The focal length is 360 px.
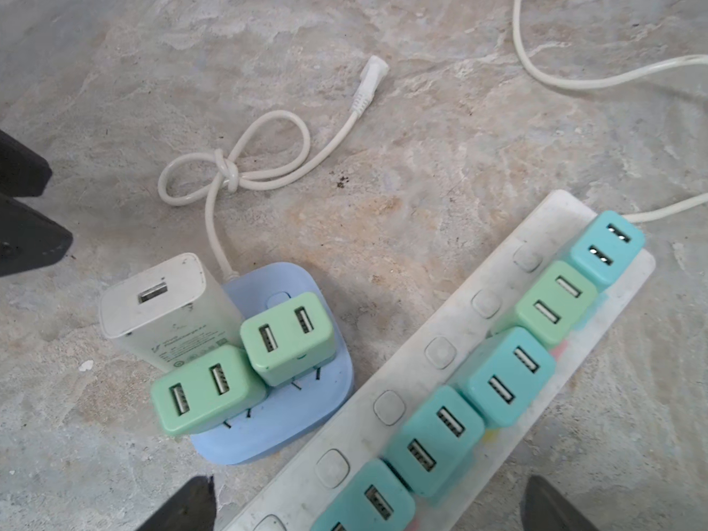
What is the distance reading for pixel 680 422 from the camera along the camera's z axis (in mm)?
214

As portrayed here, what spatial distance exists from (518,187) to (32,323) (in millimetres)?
376

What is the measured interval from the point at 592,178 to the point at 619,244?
0.14m

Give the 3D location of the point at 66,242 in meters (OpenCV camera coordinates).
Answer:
(-0.113, -0.008, 0.145)

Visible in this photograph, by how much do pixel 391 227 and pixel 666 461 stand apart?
22.1 centimetres

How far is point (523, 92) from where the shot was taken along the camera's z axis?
335 mm

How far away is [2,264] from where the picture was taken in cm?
13.5

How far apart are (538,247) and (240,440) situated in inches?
8.35

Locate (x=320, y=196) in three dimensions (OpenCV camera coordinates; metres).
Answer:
(-0.027, -0.050, 0.294)

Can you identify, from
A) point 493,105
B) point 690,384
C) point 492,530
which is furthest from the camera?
point 493,105

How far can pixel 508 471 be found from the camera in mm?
207

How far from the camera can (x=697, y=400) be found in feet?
0.72

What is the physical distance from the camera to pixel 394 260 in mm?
268

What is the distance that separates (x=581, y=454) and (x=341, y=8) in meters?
0.43

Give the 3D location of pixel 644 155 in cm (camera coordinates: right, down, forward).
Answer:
(24.3, -8.5, 30.0)

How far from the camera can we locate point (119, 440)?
222mm

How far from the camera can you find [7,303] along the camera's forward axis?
26.6cm

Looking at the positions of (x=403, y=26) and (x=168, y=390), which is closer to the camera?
(x=168, y=390)

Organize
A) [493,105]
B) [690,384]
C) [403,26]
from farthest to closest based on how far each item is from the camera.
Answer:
[403,26]
[493,105]
[690,384]

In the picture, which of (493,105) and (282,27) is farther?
(282,27)

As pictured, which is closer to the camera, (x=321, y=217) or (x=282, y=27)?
(x=321, y=217)

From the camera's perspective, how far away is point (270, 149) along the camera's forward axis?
0.32 metres

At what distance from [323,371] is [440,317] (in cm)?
7.7
